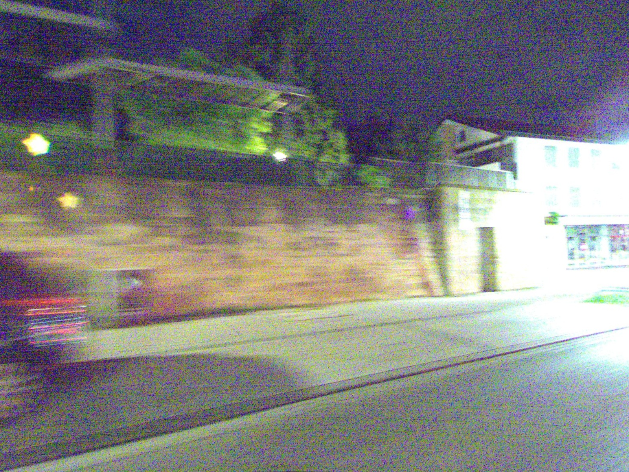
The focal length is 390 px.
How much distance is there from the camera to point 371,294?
10660 mm

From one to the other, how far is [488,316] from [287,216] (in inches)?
193

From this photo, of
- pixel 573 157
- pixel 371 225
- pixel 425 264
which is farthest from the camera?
pixel 573 157

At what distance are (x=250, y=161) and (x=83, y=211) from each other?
474 cm

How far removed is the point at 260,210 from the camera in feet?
29.4

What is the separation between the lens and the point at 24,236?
6.36m

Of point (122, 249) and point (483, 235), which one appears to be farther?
point (483, 235)

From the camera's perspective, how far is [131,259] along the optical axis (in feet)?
23.8

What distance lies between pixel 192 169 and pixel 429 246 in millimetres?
7369

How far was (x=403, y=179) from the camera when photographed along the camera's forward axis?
1301 cm

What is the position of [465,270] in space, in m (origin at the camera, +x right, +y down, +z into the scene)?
(4.92, 1.08, 12.92)

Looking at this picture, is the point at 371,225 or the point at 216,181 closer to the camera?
the point at 216,181

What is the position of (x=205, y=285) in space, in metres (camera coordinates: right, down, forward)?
(-2.28, 0.99, 7.98)

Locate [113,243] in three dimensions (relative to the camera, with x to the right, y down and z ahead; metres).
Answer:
(-3.79, 0.14, 7.11)

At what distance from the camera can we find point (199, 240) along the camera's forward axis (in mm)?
8058

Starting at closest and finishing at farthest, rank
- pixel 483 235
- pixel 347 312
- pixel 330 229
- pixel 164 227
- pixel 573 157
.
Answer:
pixel 164 227 < pixel 347 312 < pixel 330 229 < pixel 483 235 < pixel 573 157

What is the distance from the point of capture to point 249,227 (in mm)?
8739

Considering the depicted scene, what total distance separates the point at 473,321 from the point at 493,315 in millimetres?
961

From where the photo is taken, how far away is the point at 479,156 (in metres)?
32.0

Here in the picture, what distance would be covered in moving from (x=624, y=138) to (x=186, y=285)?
40750 millimetres

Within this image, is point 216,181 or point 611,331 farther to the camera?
point 216,181

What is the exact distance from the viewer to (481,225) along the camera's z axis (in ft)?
46.4

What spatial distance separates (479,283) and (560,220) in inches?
544
